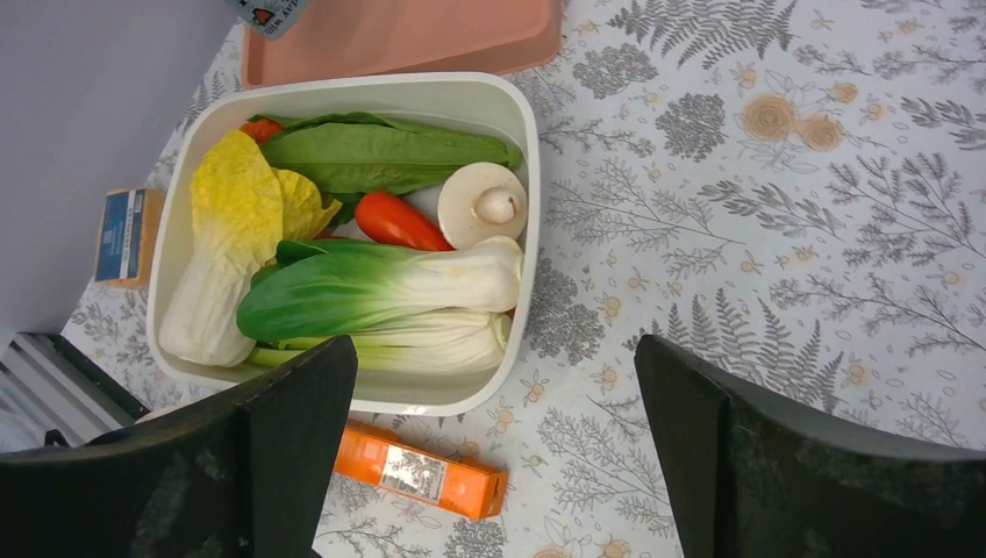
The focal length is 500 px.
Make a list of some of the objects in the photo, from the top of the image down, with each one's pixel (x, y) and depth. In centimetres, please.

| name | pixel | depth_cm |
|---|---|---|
| pink plastic tray | [331, 38] | 53.8 |
| white plastic bin | [477, 102] | 42.9 |
| red pepper | [262, 129] | 47.5 |
| green leafy vegetable | [351, 152] | 44.9 |
| white mushroom | [480, 201] | 39.3 |
| red pepper | [384, 217] | 44.8 |
| small cardboard box | [130, 221] | 54.6 |
| green bok choy | [319, 288] | 39.8 |
| green bok choy | [440, 342] | 40.9 |
| orange box | [368, 453] | 42.4 |

